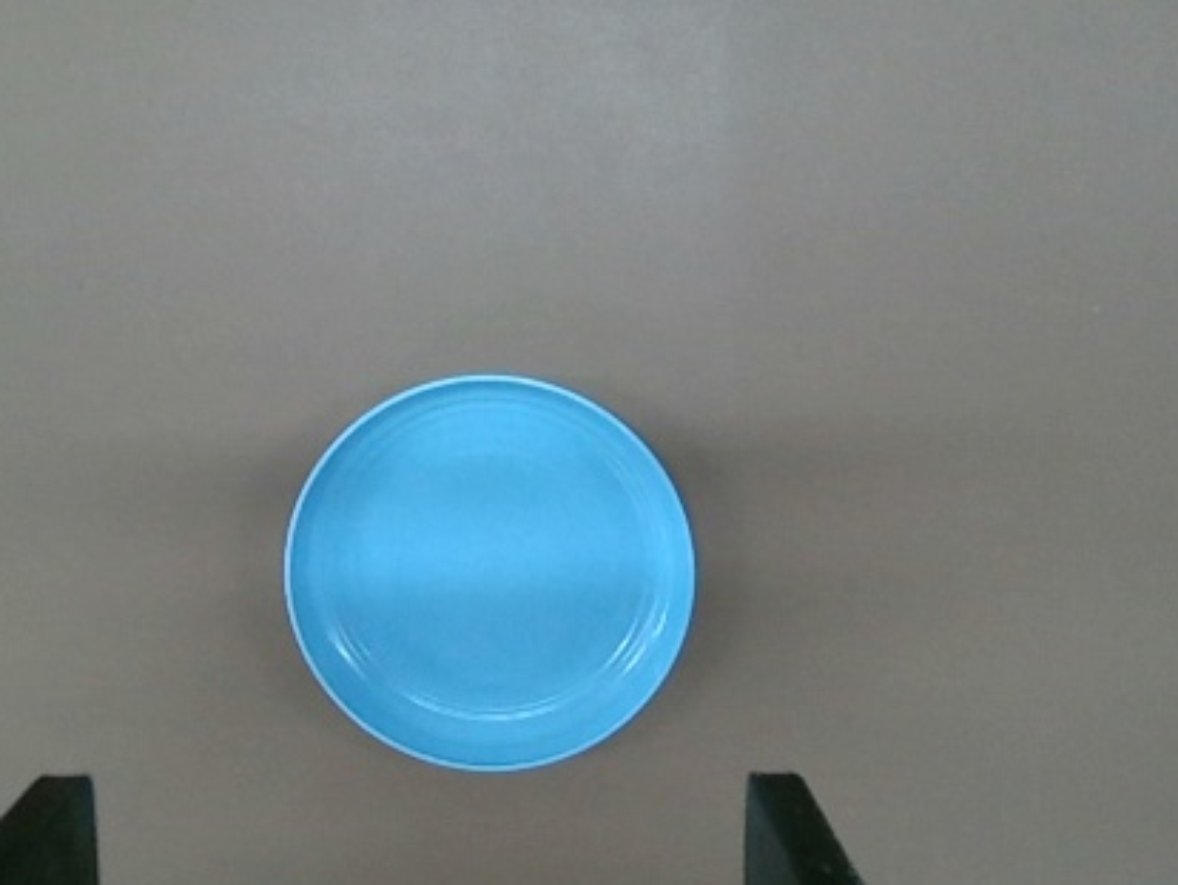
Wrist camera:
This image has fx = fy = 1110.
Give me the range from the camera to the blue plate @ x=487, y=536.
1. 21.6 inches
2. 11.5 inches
1
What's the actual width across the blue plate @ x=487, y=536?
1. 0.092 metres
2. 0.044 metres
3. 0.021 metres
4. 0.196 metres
4
